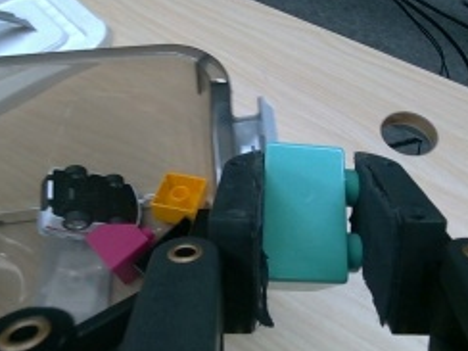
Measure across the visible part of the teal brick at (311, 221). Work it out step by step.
Real size: about 3.5 cm
Edges: (311, 144), (311, 288)
Size in the image = 288 - 144 = 144 px
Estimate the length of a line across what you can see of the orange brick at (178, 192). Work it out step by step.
Real size: about 3.6 cm
Edges: (173, 223), (182, 176)
Size in the image = sqrt((182 - 173)^2 + (223 - 176)^2) = 48 px
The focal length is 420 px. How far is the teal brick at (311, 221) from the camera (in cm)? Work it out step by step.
Depth = focal length * real size / size in the image = 420 * 3.5 / 144 = 10.2 cm
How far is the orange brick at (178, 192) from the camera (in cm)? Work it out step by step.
Depth = focal length * real size / size in the image = 420 * 3.6 / 48 = 31.5 cm
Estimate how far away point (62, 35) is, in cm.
43.2
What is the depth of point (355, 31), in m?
1.433
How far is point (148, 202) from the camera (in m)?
0.323
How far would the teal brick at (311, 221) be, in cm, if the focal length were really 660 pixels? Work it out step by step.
Depth = focal length * real size / size in the image = 660 * 3.5 / 144 = 16.0 cm
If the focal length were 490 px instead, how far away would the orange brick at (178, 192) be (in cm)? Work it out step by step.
Depth = focal length * real size / size in the image = 490 * 3.6 / 48 = 36.8 cm
